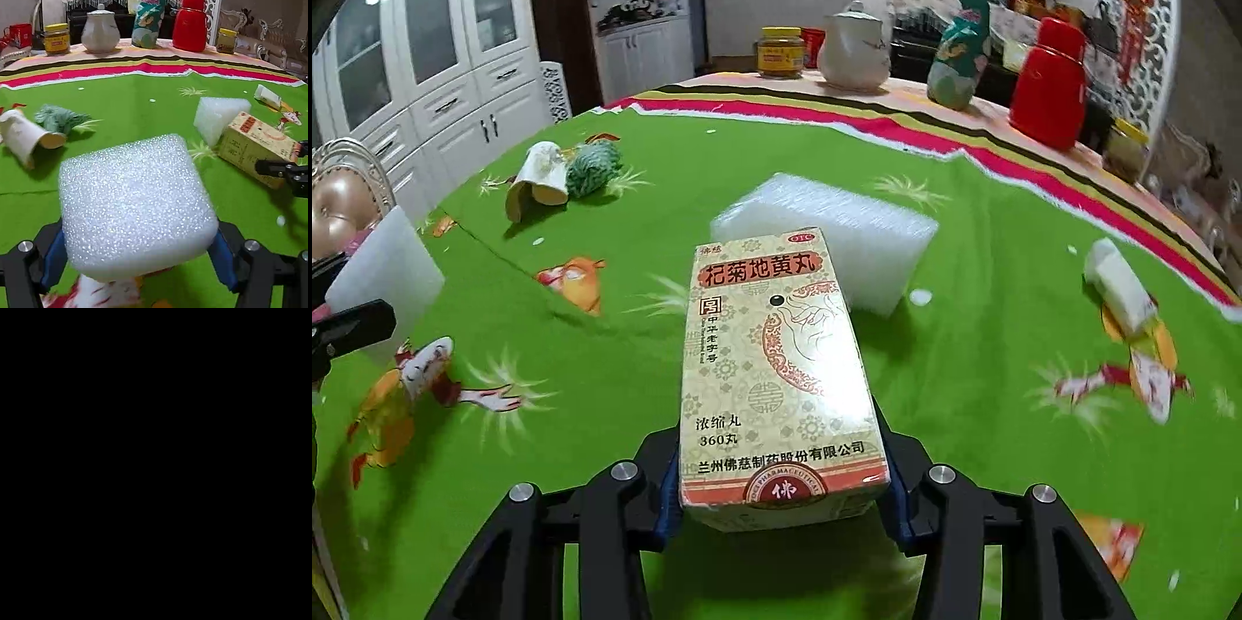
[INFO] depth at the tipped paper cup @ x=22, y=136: 20.9 centimetres.
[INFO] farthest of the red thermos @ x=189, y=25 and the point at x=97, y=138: The red thermos @ x=189, y=25.
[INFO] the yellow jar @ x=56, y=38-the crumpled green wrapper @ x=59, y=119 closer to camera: The crumpled green wrapper.
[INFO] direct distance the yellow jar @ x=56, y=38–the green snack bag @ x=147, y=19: 32.6 centimetres.
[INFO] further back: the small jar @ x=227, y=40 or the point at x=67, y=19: The point at x=67, y=19.
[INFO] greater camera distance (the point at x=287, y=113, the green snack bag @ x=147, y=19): The green snack bag @ x=147, y=19.
